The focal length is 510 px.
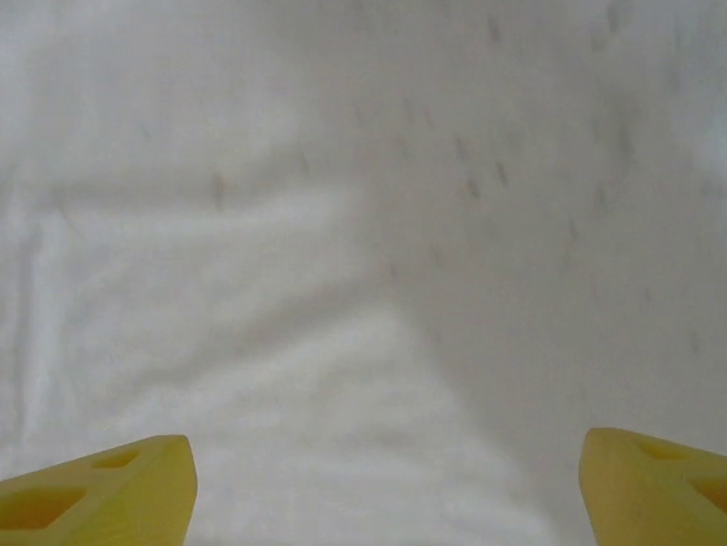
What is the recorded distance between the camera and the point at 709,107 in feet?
0.48

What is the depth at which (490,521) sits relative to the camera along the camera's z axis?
8.95 inches

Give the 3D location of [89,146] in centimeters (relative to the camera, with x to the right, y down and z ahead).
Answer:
(-12.4, -5.7, 23.2)

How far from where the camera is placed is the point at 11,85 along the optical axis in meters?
0.24

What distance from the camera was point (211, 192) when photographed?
218 millimetres

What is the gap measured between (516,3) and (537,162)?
50 millimetres

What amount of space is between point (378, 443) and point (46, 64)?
224 mm

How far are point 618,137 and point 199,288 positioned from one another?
183 millimetres

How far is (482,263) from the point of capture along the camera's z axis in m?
0.19

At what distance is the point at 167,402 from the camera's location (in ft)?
0.90

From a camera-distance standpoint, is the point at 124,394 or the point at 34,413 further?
the point at 34,413

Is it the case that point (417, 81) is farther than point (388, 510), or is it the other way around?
point (388, 510)

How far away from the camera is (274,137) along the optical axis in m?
0.20

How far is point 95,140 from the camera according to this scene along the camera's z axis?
0.23 meters

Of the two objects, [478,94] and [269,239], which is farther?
[269,239]

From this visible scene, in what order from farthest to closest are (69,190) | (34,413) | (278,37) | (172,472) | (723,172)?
(34,413)
(69,190)
(278,37)
(723,172)
(172,472)

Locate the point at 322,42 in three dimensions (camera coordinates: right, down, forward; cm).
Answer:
(-1.5, -8.2, 17.9)

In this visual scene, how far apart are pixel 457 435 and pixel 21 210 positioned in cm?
24.1

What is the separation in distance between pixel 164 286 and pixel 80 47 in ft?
0.36

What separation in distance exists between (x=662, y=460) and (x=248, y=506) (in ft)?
0.83

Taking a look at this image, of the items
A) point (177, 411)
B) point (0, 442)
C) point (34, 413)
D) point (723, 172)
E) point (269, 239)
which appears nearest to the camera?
point (723, 172)

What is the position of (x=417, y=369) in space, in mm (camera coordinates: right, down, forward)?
(23, 40, 212)

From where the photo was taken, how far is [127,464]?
80 millimetres
